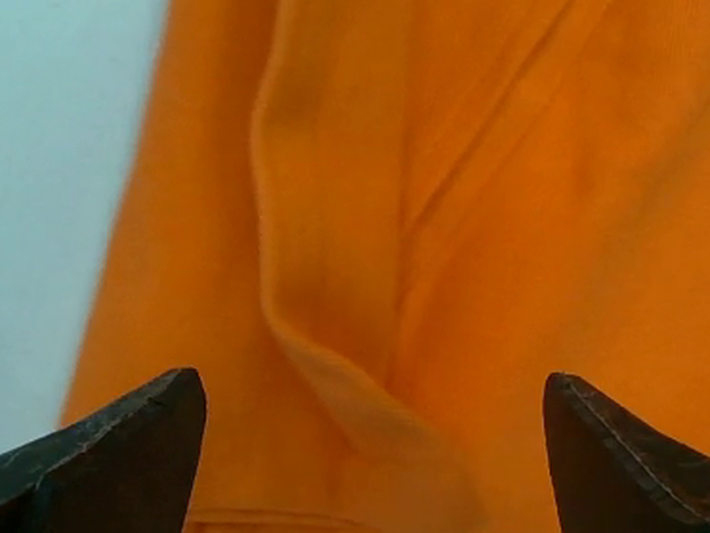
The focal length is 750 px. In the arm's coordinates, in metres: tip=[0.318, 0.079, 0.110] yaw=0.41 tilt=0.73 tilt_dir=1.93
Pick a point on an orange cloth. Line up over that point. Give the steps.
Orange cloth: at (651, 119)
Where the gripper would land: (371, 321)
Gap right in the picture ≈ 0.088 m
Gap up in the picture ≈ 0.061 m
Picture right, in the arm's axes = (cos(yaw), sin(yaw)) = (cos(0.41), sin(0.41)) = (0.917, 0.399)
Picture up, in the arm's axes = (-sin(yaw), cos(yaw)) = (-0.399, 0.917)
Move = gap right × picture right + gap up × picture up = 0.088 × (0.917, 0.399) + 0.061 × (-0.399, 0.917) = (0.056, 0.091) m
Goal = tip + move = (0.318, 0.079) + (0.056, 0.091) = (0.374, 0.170) m
Length of the move = √(0.056² + 0.091²) = 0.107 m
Lined up to begin with (within 0.02 m)? 0.107 ≥ 0.02, so no
